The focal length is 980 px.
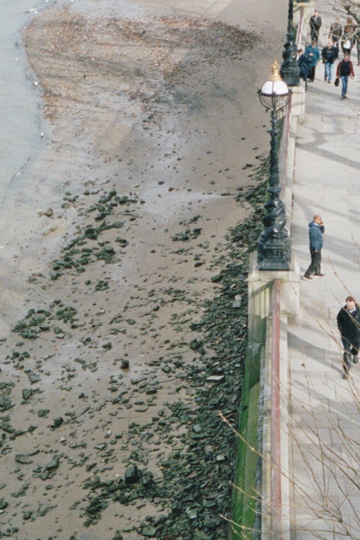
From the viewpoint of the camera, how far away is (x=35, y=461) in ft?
46.8

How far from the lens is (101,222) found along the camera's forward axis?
23009 mm

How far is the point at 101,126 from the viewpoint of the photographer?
1212 inches

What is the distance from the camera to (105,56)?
38.7 meters

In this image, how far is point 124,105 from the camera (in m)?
32.6

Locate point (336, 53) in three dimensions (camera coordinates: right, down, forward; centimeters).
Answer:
(451, -619, 2836)

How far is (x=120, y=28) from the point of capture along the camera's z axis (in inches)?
1671

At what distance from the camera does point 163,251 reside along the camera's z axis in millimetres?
20839

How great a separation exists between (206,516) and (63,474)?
246cm

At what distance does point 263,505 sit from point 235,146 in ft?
60.4

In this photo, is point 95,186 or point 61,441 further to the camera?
point 95,186

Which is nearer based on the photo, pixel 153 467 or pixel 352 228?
pixel 153 467

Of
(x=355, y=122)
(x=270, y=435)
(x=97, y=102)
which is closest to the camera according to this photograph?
(x=270, y=435)

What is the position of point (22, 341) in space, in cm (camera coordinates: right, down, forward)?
(-286, 133, 1813)

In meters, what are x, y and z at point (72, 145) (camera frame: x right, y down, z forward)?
(-3.13, -3.62, 29.44)

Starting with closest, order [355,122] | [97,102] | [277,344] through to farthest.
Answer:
[277,344] → [355,122] → [97,102]

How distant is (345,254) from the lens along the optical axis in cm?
1693

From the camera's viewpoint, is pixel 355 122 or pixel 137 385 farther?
pixel 355 122

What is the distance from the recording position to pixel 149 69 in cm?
3614

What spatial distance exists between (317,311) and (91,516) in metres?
4.71

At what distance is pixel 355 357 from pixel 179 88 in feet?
72.0

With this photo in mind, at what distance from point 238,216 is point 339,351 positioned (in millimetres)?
8423

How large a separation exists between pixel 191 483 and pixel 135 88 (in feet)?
75.5
